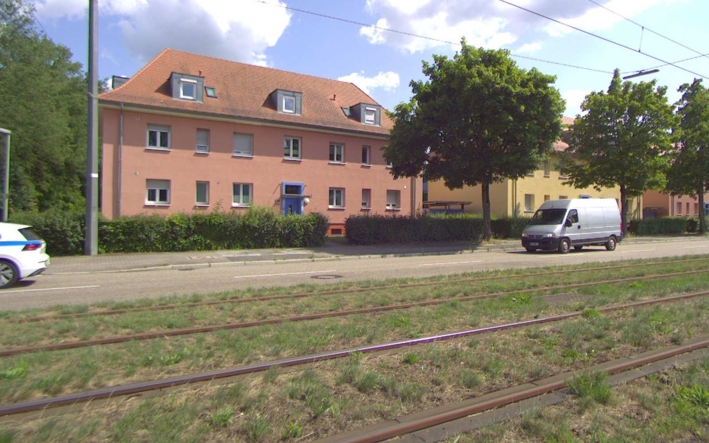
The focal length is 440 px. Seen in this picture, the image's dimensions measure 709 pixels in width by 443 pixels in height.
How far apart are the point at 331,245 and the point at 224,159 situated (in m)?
9.66

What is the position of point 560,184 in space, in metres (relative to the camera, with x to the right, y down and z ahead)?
(17.77, -3.09, 37.11)

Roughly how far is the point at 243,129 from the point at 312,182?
5.30 m

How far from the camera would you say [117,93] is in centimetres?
2244

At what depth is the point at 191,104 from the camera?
24113 millimetres

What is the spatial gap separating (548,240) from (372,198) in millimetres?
13392

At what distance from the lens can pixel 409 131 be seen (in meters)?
21.6

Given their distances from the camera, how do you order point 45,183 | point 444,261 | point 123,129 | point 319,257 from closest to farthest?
1. point 444,261
2. point 319,257
3. point 123,129
4. point 45,183

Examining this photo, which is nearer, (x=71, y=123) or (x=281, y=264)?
(x=281, y=264)

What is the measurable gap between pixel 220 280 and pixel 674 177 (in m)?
44.6

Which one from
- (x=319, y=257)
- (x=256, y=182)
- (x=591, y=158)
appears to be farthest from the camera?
(x=591, y=158)

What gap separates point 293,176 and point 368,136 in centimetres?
619

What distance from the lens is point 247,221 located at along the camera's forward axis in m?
19.4

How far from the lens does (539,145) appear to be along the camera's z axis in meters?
23.3

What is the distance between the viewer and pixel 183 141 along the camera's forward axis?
24288 millimetres

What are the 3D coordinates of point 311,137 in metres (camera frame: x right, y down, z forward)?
(-2.74, -5.18, 28.05)

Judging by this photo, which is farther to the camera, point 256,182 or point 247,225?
point 256,182

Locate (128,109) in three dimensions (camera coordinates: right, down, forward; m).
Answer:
(-11.75, -5.63, 22.95)

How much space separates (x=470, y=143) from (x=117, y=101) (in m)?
18.7

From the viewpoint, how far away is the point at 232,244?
19.0 meters

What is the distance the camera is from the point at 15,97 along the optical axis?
3726cm

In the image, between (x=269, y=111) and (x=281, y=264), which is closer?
(x=281, y=264)

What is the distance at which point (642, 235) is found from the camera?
30193 mm
